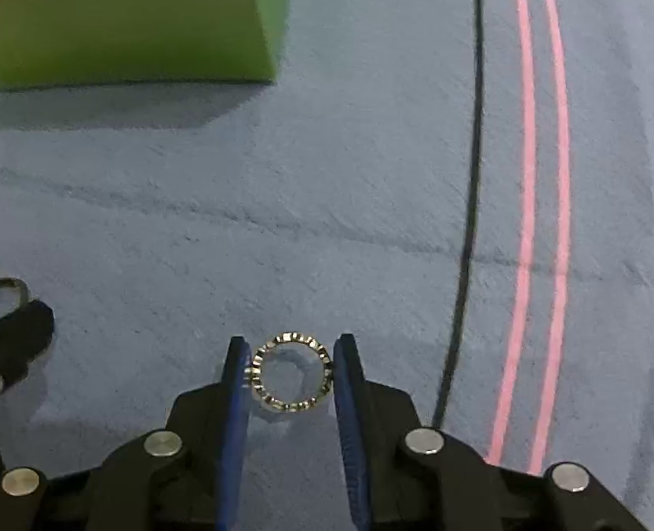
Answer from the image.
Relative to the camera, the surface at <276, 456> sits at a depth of 0.142 metres.
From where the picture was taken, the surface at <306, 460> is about 0.142 metres away.
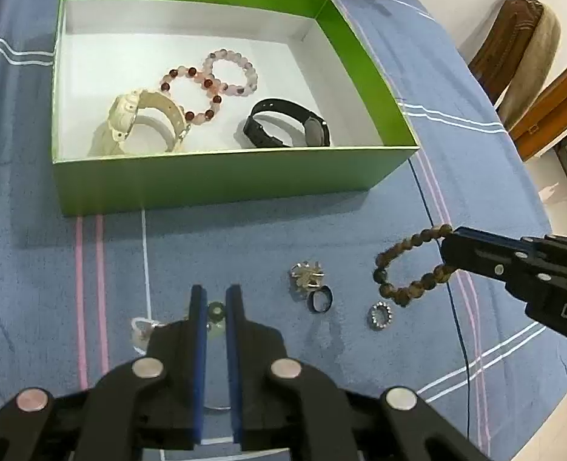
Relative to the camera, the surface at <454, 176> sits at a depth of 0.437 metres.
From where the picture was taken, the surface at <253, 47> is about 0.366 metres away.
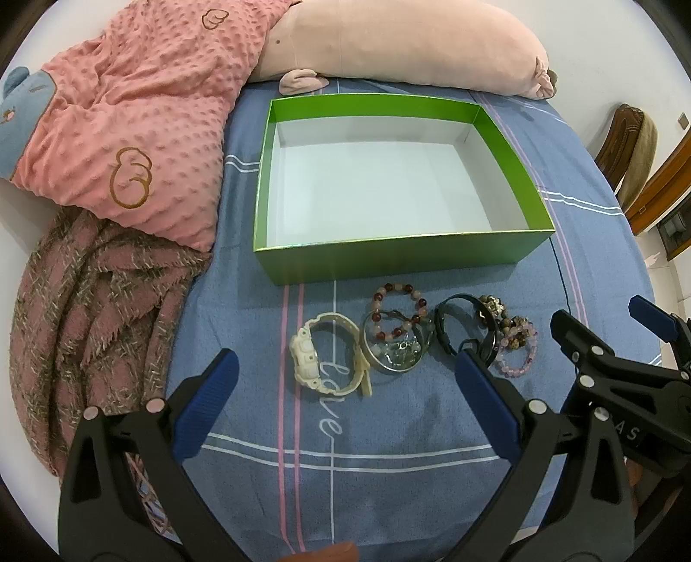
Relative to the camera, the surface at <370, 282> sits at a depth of 0.252 metres.
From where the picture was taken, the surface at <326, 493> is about 0.175 metres away.
